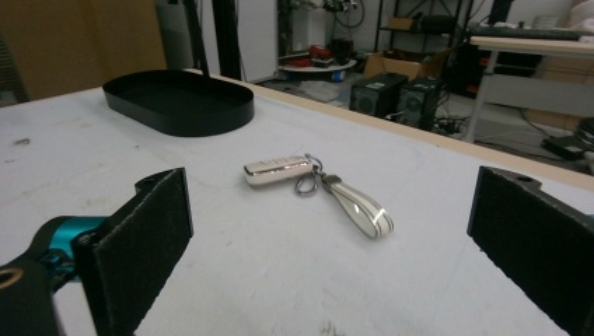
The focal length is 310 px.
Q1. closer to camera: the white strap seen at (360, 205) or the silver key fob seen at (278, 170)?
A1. white strap

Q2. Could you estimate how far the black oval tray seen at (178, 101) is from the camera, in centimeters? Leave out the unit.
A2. 52.6

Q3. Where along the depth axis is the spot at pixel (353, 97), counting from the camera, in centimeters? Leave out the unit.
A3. 166.1

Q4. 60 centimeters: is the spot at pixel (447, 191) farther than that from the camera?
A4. no

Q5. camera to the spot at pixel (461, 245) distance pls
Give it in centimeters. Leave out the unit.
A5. 23.8

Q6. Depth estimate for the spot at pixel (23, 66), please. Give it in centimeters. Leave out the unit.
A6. 157.4

